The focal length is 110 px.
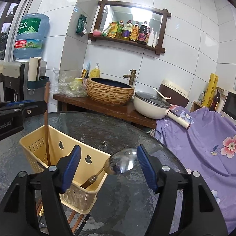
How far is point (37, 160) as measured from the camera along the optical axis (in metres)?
0.113

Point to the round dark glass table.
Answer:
[126, 190]

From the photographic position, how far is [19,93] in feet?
1.802

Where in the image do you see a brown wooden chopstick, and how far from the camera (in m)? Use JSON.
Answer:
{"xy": [47, 127], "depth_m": 0.175}

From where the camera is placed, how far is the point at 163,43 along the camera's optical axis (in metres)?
0.867

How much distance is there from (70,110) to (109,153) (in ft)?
1.992

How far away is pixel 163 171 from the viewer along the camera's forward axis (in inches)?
2.76

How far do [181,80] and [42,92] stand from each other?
134.2 cm

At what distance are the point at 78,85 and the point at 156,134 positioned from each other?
67.4 cm

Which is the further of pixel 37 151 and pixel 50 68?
pixel 50 68

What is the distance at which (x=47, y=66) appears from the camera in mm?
722

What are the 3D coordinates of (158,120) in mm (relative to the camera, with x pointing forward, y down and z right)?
(750, 18, 282)

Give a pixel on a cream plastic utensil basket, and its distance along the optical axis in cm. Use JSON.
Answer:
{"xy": [35, 145], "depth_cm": 15.7}

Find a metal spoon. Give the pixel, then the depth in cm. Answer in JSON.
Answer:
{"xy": [123, 160], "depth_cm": 11.7}

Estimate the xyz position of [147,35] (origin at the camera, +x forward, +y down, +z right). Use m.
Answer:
(0.777, -0.731, 0.279)

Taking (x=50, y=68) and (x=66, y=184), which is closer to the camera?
(x=66, y=184)

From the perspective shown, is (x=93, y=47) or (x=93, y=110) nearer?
(x=93, y=110)

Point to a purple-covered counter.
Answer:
(208, 145)

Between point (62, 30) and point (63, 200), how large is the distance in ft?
3.304

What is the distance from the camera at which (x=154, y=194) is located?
25.8cm

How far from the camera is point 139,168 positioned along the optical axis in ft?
1.129

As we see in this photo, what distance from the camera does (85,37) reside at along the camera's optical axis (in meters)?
0.867
